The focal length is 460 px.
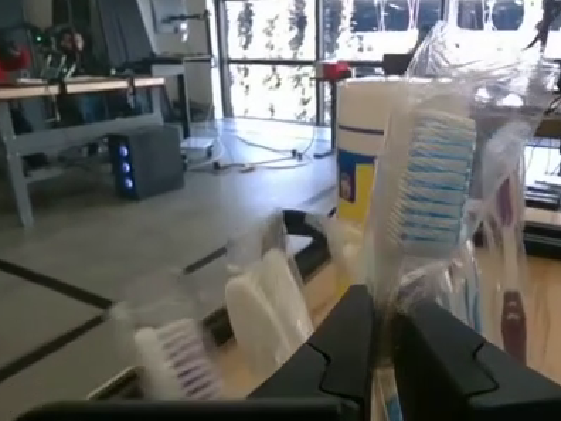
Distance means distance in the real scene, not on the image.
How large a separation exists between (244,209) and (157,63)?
1.67m

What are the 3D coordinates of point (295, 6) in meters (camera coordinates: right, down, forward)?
(0.172, -2.140, 4.852)

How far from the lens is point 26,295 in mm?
2366

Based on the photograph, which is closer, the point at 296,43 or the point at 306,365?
the point at 306,365

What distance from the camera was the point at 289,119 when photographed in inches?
205.53

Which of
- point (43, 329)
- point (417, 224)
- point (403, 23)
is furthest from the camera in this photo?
point (403, 23)

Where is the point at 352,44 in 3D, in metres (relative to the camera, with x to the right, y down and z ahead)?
(0.742, -1.692, 4.646)

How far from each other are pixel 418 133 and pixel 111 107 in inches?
159.07

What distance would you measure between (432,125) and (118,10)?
175.92 inches

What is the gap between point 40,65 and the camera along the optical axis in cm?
354.1

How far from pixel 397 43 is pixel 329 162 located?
134.1cm

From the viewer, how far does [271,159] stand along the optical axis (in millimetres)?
4604

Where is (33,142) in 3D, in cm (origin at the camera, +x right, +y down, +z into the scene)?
(-160.7, -44.6, 325.0)

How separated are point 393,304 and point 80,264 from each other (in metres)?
2.81

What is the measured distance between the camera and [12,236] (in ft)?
10.17

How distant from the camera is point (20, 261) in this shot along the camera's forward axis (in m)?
2.72

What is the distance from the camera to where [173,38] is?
4522 millimetres

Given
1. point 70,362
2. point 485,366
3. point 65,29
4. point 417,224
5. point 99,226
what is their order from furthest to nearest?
point 65,29 > point 99,226 > point 70,362 > point 417,224 > point 485,366

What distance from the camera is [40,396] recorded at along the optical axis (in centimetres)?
166.4

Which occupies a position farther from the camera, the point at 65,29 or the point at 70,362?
the point at 65,29

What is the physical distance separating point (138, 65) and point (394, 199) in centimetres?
423.9

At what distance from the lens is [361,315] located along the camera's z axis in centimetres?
8.5

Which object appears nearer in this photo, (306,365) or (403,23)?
(306,365)
